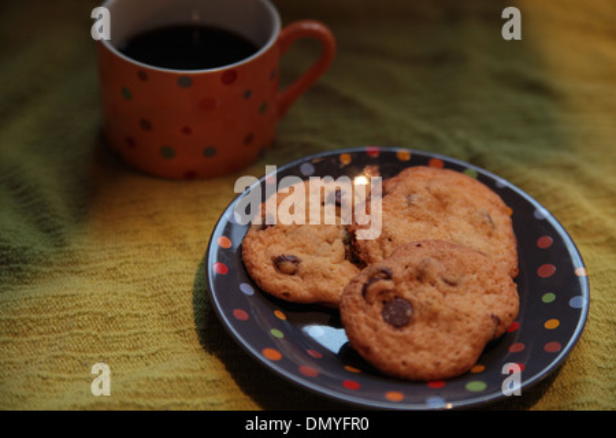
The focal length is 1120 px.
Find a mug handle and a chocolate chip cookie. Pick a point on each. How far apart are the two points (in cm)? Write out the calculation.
Mug handle: at (316, 66), depth ≈ 59.9 cm
Chocolate chip cookie: at (427, 310), depth ≈ 46.8 cm
Offset in the image plane ≈ 12.8 cm
Depth offset = 59.9 - 46.8 = 13.1 cm
Total distance = √(offset in the image plane² + depth offset²) = √(12.8² + 13.1²) = 18.3 cm
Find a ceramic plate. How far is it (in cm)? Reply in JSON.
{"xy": [327, 341], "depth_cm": 48.5}
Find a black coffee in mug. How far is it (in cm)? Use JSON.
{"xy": [188, 47], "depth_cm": 57.9}
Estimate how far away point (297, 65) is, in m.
0.676
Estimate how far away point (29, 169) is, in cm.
58.7
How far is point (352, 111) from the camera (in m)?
0.647
